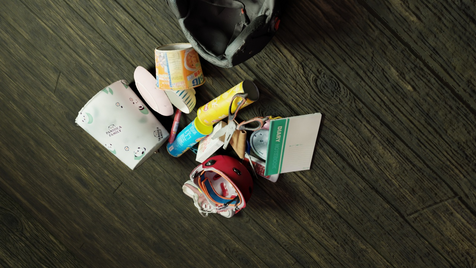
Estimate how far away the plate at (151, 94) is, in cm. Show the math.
Edge pixels: (136, 68), (168, 115)
Physical size across the view ~ 19.5 cm
Apparent size = sqrt((168 - 136)**2 + (115 - 68)**2) = 57 px
Focal length ~ 340 px
Distance from the camera = focal length * physical size / apparent size = 340 * 19.5 / 57 = 116.3 cm
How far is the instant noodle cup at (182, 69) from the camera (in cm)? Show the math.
Edge pixels: (155, 66), (201, 66)
Physical size across the view ~ 13.7 cm
Apparent size = 201 - 155 = 46 px
Distance from the camera = focal length * physical size / apparent size = 340 * 13.7 / 46 = 101.3 cm
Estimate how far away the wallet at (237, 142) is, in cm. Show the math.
Edge pixels: (243, 130), (240, 158)
Physical size across the view ~ 9.2 cm
Apparent size = sqrt((243 - 240)**2 + (158 - 130)**2) = 28 px
Distance from the camera = focal length * physical size / apparent size = 340 * 9.2 / 28 = 111.7 cm
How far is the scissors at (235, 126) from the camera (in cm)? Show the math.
Edge pixels: (224, 149), (263, 118)
Physical size across the view ~ 14.7 cm
Apparent size = sqrt((263 - 224)**2 + (149 - 118)**2) = 50 px
Distance from the camera = focal length * physical size / apparent size = 340 * 14.7 / 50 = 100.0 cm
